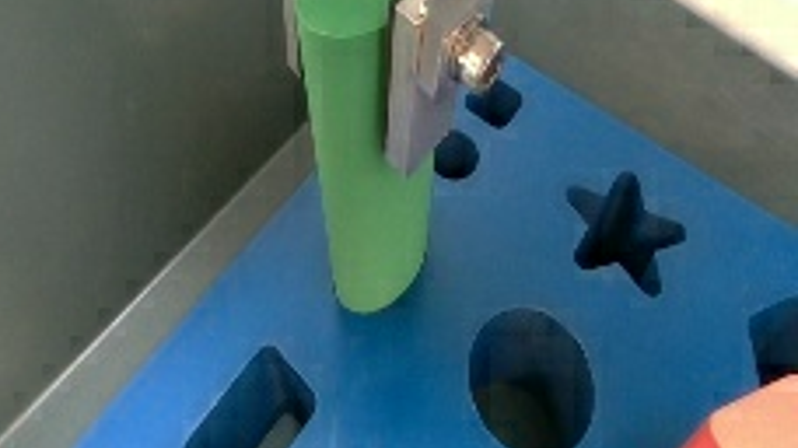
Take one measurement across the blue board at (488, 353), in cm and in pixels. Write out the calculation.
Real size ≈ 21.1 cm
Edges: (159, 353), (750, 353)
Apparent size = 750 - 159 = 591 px
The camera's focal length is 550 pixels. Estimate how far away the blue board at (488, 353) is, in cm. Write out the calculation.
Depth = focal length * real size / apparent size = 550 * 21.1 / 591 = 19.6 cm
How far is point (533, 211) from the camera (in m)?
0.223
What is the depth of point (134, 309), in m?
0.265
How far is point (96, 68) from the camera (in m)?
0.226
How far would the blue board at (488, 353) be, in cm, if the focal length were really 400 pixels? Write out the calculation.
Depth = focal length * real size / apparent size = 400 * 21.1 / 591 = 14.3 cm
